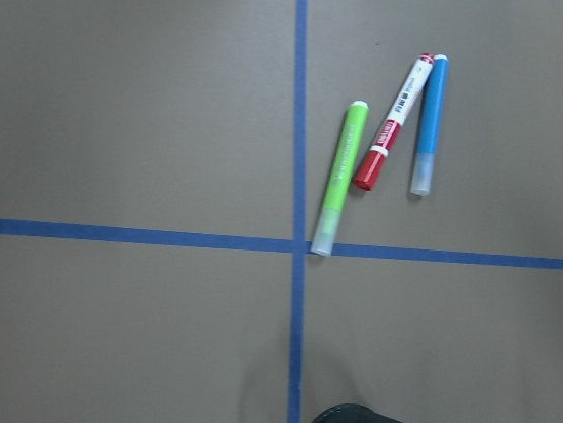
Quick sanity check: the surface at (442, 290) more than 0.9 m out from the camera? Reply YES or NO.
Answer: NO
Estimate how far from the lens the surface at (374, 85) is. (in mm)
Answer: 422
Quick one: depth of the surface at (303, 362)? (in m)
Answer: 0.35
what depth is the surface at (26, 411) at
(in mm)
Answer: 287
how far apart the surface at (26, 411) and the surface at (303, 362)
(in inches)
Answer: 7
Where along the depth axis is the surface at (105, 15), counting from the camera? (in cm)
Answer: 35
